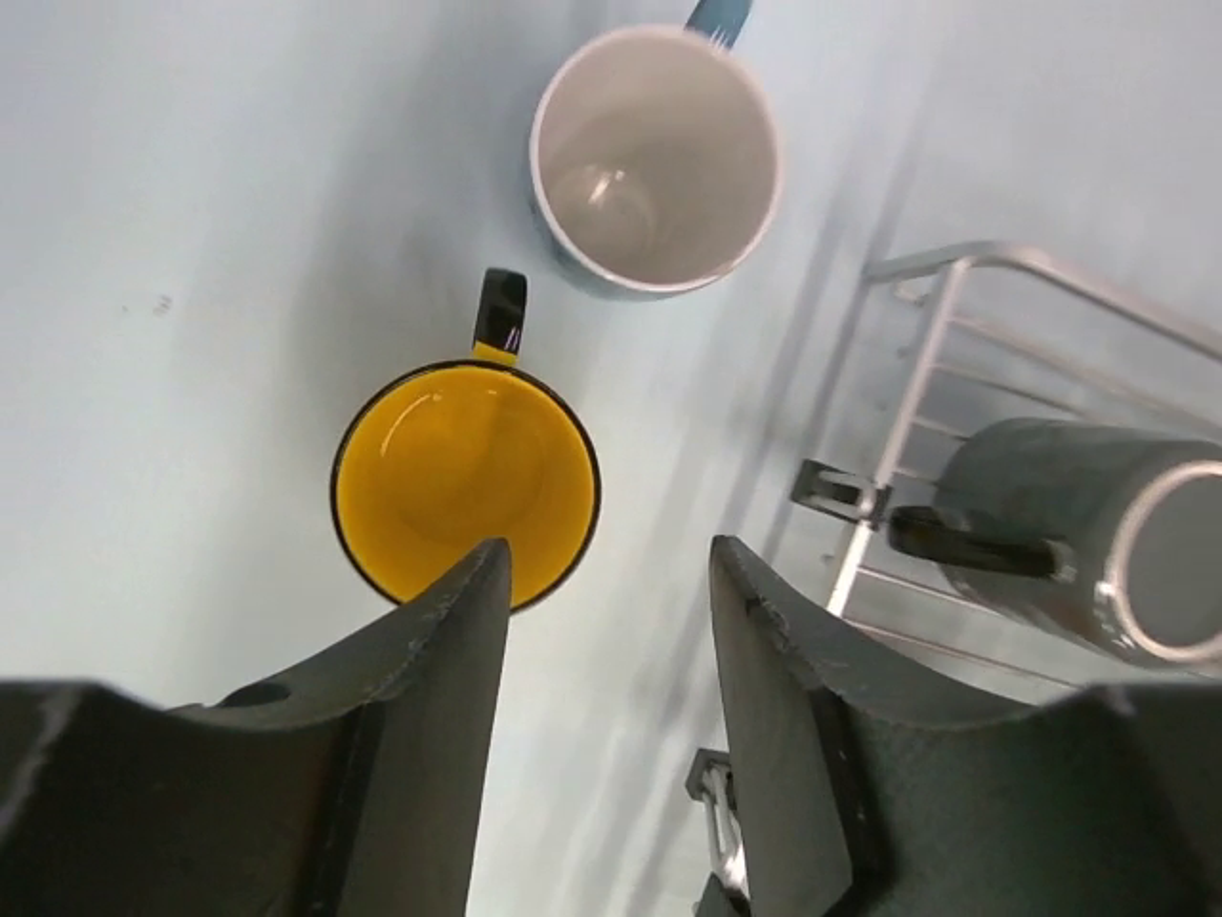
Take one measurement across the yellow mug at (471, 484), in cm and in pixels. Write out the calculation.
Real size: about 8.7 cm
Endpoints: (375, 589), (555, 394)
Size in the image = sqrt((555 - 375)^2 + (589 - 394)^2) = 265 px
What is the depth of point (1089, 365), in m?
0.394
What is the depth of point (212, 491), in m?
0.308
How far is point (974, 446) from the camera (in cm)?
32.5
